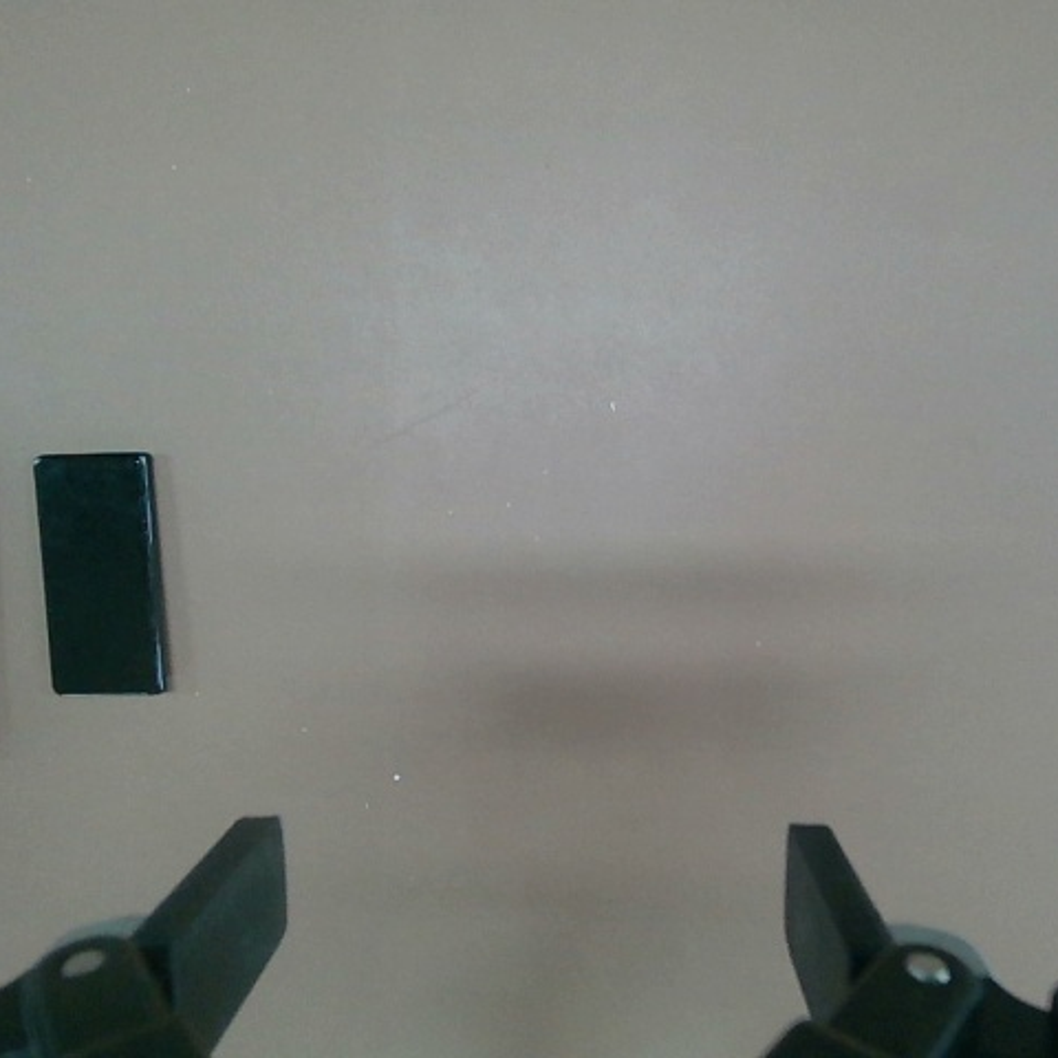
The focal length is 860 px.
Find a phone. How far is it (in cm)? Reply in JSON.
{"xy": [98, 519], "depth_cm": 54.1}
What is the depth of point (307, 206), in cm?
52.5
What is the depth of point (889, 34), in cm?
51.5
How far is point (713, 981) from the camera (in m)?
0.587
